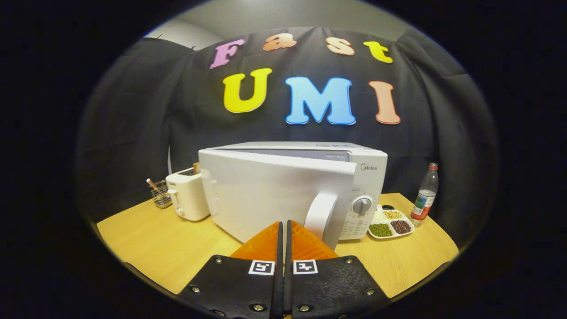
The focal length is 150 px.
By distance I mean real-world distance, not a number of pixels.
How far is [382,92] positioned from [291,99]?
1.647ft

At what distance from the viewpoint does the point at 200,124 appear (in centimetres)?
74.8

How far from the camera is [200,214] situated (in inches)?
13.75

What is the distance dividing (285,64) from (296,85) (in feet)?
0.62

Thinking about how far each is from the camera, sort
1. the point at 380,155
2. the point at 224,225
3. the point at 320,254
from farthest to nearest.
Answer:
the point at 224,225
the point at 380,155
the point at 320,254

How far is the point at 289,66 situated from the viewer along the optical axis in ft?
2.07

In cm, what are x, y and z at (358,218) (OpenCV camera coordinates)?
(13.8, 11.9, 24.4)

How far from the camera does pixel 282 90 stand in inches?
25.92

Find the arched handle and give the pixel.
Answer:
[319,215]

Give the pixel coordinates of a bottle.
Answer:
(425,197)

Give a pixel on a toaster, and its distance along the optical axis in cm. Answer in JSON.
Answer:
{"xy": [189, 194], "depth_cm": 32.4}

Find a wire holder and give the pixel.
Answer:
[160,194]

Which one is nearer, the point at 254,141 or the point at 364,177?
the point at 364,177

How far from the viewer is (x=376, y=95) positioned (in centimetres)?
57.4

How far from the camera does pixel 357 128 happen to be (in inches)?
24.69

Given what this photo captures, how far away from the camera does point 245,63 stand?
660 mm

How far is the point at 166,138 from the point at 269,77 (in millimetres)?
829

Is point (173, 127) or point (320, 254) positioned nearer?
point (320, 254)

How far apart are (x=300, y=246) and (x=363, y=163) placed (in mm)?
188

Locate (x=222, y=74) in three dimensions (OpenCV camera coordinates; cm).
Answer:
(-42.7, -67.2, 68.3)

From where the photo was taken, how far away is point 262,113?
2.283 feet
